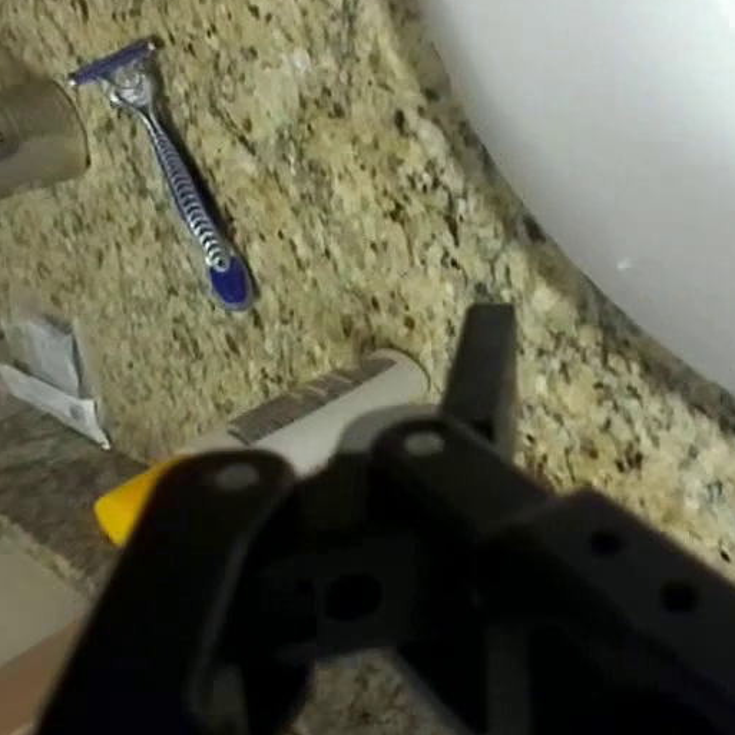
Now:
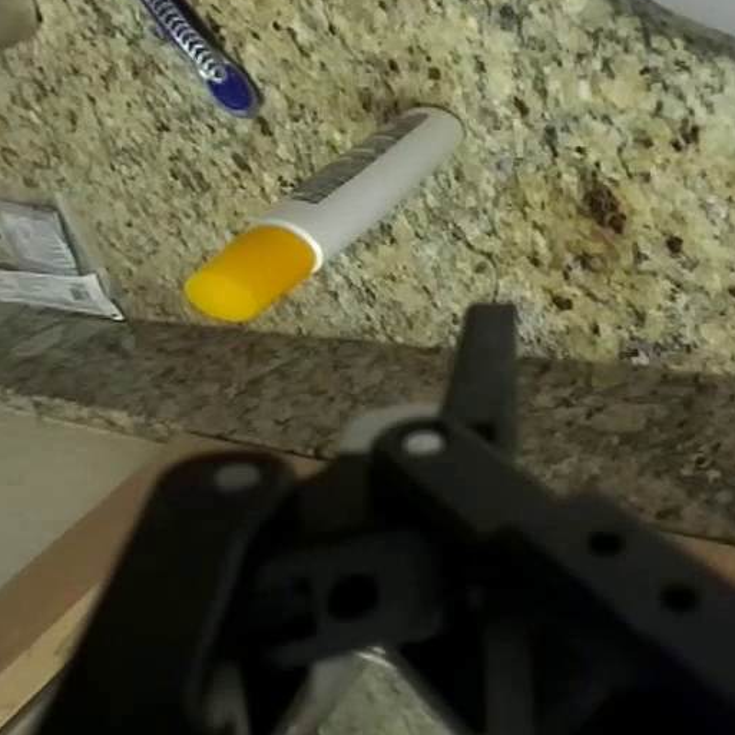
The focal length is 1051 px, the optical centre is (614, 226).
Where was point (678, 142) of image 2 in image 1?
[622, 463]
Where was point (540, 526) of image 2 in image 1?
on the gripper
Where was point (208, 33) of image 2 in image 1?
[221, 222]
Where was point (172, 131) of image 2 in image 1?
[179, 296]
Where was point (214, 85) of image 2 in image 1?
[215, 273]
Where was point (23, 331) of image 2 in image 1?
[21, 434]
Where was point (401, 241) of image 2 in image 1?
hidden
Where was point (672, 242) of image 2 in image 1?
hidden
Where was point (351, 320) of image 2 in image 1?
hidden
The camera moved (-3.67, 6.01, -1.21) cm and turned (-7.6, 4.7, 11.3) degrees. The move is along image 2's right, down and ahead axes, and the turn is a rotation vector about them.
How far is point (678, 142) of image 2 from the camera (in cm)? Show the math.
Same point in image 1: (622, 463)
Lens distortion: small
Without the rotation = (622, 463) rotated by (7.6, -4.7, -11.3) degrees = (569, 323)
Parallax in y = 323 - 142 = 181 px
Pixels from centre = 323 - 226 = 97 px
Depth = (focal length * move down - pixels from centre * move ahead) / parallax = (1051 * 6.01 - 97 * (-1.21)) / 181 = (6316.51 - (-117.37)) / 181 = 6433.88 / 181 = 35.5 cm
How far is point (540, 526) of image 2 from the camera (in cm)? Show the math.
Same point in image 1: it moves with the camera, so can't triangulate
Depth: about 9.4 cm
